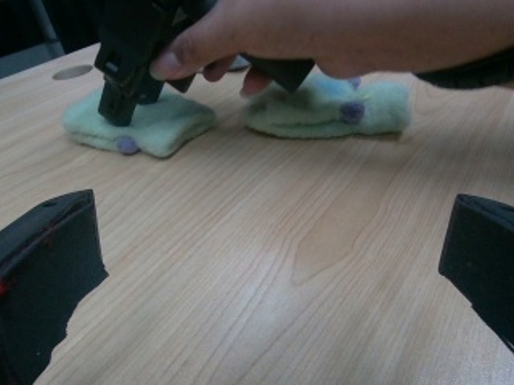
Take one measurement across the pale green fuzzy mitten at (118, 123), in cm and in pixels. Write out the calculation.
Actual span ~ 11.4 cm
Opposite edges: (63, 122), (211, 125)
Span in the image = sqrt((211 - 63)**2 + (125 - 122)**2) = 148 px
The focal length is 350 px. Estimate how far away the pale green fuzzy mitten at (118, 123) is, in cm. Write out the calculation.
Distance from the camera = focal length * actual span / span in the image = 350 * 11.4 / 148 = 27.0 cm
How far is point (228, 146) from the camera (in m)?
0.25
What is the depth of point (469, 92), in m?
0.27
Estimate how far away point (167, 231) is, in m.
0.19
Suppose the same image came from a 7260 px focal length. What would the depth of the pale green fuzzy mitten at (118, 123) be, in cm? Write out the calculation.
Distance from the camera = focal length * actual span / span in the image = 7260 * 11.4 / 148 = 559.2 cm
